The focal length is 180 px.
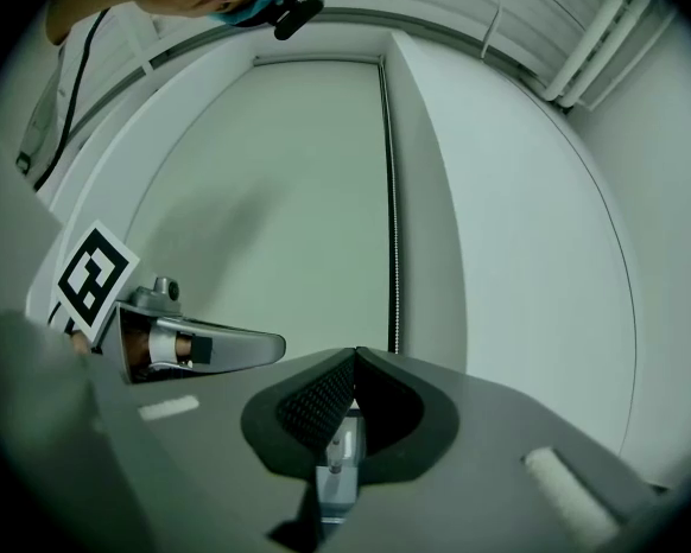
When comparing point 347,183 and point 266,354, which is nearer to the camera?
point 266,354

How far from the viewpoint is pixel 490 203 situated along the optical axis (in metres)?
0.169

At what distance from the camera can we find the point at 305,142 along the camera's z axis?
1.332ft

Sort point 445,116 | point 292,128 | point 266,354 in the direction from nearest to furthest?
point 266,354, point 445,116, point 292,128

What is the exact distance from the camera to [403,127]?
0.346 meters

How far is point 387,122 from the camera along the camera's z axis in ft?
1.409

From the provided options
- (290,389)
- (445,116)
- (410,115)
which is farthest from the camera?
(410,115)

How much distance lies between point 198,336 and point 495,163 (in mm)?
396

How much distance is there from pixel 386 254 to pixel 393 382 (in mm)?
281

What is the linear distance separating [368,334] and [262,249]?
252 millimetres

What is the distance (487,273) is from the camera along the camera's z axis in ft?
0.493

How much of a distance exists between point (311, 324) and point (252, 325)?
107 mm

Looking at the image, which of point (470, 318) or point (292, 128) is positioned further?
point (292, 128)

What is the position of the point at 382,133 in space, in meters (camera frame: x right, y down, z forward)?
(0.101, -0.409, 0.418)

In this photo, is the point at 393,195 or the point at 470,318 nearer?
the point at 470,318

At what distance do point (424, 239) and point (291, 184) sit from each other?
1.018 feet

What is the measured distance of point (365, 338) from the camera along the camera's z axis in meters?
0.299

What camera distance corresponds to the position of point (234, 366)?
115 millimetres

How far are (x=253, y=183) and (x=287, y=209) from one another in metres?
0.127

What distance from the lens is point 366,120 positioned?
1.427ft

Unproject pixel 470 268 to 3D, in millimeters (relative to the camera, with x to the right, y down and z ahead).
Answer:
(124, -6, 154)

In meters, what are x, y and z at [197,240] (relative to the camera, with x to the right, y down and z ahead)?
(-0.331, -0.075, 0.339)

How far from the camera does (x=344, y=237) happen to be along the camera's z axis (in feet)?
1.118
